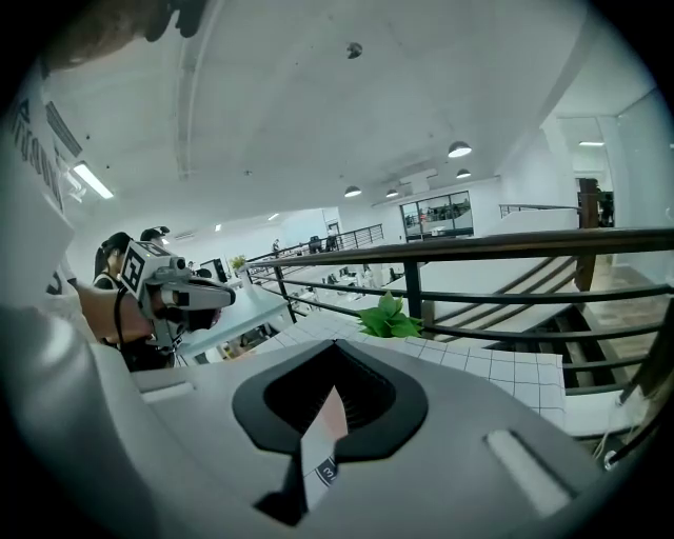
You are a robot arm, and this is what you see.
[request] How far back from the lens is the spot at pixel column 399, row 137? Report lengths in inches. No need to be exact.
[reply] 135 inches.
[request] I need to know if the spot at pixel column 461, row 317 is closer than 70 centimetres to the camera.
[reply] No.
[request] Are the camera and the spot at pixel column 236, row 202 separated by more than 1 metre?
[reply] Yes.
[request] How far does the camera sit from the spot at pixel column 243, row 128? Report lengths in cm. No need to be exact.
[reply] 221 centimetres.
